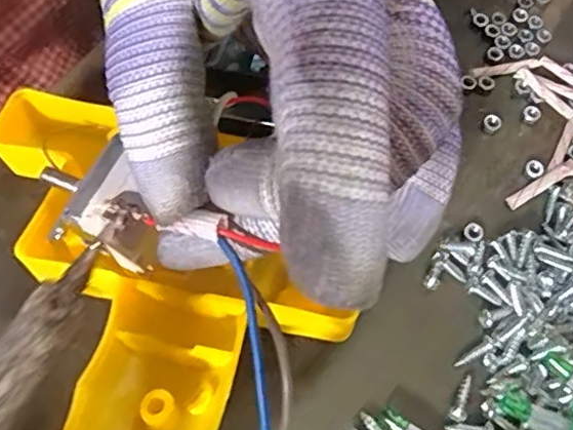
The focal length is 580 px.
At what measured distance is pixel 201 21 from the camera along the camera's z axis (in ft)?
0.469

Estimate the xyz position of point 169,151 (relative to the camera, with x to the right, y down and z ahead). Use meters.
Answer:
(-0.026, -0.015, 0.136)

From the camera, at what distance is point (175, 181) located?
0.137 m

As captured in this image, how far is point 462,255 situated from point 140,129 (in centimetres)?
11.6

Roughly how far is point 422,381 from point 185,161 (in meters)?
0.107

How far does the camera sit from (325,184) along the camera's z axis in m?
0.085

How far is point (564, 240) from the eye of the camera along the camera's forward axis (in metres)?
0.193

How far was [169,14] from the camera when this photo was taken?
5.38 inches

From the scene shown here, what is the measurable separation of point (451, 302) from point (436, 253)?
1.7cm

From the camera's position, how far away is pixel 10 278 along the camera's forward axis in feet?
0.663

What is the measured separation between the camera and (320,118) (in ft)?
0.285

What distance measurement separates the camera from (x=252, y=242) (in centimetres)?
13.8

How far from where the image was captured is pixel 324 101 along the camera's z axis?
8.7cm

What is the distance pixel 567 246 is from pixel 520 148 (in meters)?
0.043

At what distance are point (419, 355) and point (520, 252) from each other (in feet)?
0.159

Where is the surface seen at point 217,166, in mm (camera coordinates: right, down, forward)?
(-14, -11, 123)

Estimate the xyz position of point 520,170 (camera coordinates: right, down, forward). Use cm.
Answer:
(8.9, -1.7, 21.0)

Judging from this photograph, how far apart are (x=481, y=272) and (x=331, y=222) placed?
12.7 cm
